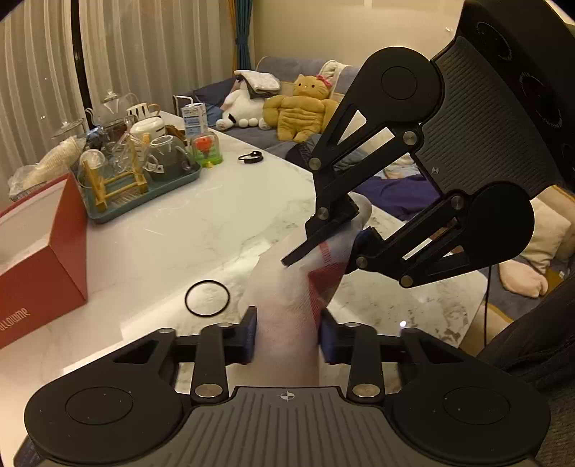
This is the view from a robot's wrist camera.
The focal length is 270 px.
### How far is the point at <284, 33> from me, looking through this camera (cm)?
Around 172.2 cm.

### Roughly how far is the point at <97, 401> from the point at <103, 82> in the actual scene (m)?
Approximately 2.285 m.

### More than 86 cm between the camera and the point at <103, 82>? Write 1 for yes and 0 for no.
1

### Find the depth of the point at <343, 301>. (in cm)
It's about 31.7 cm away.

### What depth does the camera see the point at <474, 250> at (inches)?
Looks like 4.8 in.

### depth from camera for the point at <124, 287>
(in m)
0.328 m, roughly.

